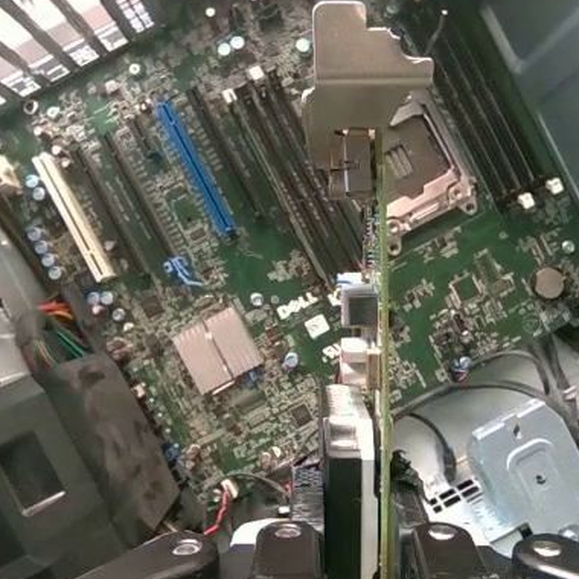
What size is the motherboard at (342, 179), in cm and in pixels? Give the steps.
Actual size ≈ 30.2 cm
Edges: (92, 310), (512, 91)
Apparent size = √((512 - 92)² + (310 - 91)²) = 474 px
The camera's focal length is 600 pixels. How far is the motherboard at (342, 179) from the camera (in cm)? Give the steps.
Depth = focal length · actual size / apparent size = 600 · 30.2 / 474 = 38.2 cm
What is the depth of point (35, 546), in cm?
24.3
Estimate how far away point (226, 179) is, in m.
0.38
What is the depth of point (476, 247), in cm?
38.8
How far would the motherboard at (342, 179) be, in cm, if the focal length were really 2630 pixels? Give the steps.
Depth = focal length · actual size / apparent size = 2630 · 30.2 / 474 = 167.6 cm
